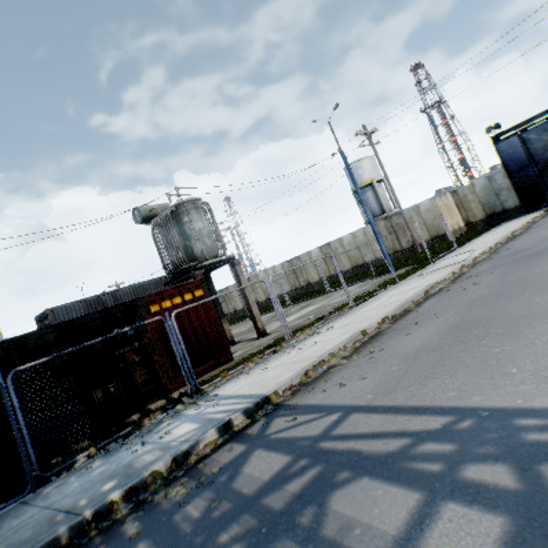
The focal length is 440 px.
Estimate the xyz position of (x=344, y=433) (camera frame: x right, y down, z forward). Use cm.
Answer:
(89, 200, 586)

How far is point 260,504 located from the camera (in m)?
4.84

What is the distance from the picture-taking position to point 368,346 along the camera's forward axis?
1033 centimetres

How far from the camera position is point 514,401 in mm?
4921

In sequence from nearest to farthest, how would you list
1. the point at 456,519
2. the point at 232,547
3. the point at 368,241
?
1. the point at 456,519
2. the point at 232,547
3. the point at 368,241

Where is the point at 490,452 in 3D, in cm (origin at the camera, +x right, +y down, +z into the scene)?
(191, 156, 414)

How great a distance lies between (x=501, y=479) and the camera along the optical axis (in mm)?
3702

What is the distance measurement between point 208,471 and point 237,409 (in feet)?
6.49

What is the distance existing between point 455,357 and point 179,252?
12.8 m

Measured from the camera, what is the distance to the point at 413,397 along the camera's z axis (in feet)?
20.2

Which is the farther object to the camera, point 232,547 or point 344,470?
point 344,470

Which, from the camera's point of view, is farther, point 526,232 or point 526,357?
point 526,232

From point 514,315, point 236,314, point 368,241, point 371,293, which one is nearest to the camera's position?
point 514,315

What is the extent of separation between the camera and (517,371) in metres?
5.68

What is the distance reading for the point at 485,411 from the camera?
4961 mm

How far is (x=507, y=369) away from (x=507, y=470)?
2340 millimetres

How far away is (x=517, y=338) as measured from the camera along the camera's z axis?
22.6 ft

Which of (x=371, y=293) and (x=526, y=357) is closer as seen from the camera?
(x=526, y=357)

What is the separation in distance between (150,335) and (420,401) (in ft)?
30.2

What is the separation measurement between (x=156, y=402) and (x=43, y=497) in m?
5.26

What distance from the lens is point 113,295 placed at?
33.3m

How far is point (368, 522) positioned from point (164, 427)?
247 inches

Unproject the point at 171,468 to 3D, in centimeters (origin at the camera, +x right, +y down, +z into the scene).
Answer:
(-157, 292, 692)
